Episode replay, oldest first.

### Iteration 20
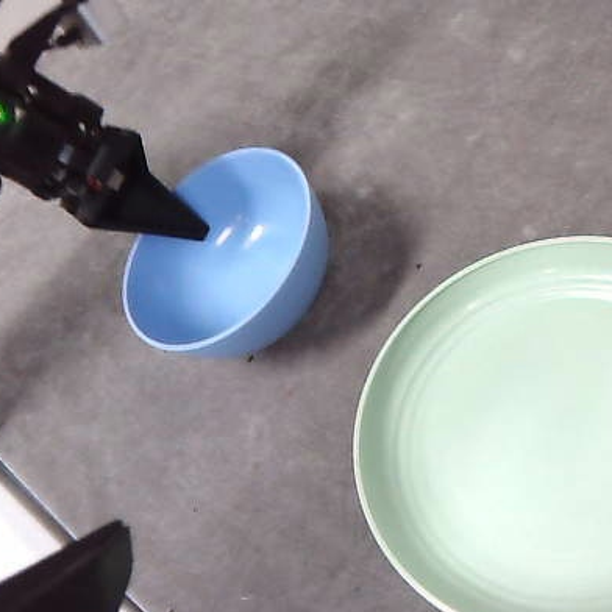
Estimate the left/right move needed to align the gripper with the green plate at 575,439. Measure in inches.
3.5 right
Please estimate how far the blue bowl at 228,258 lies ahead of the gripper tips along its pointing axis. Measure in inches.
14.0

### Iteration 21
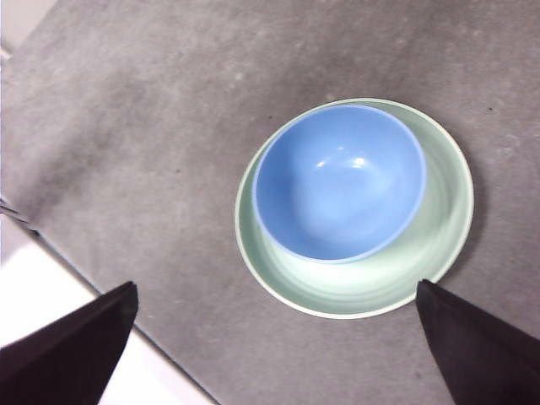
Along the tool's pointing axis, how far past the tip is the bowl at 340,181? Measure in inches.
9.1

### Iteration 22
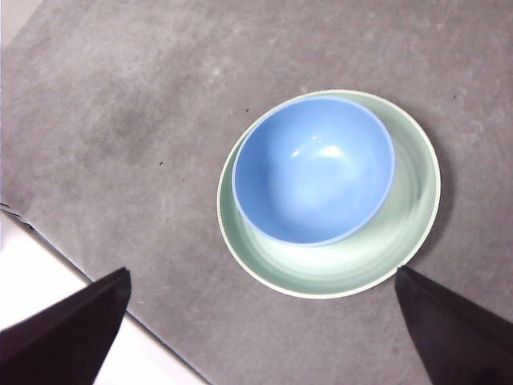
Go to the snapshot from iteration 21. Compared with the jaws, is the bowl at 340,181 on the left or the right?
right
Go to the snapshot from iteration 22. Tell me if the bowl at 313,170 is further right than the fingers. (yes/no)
yes
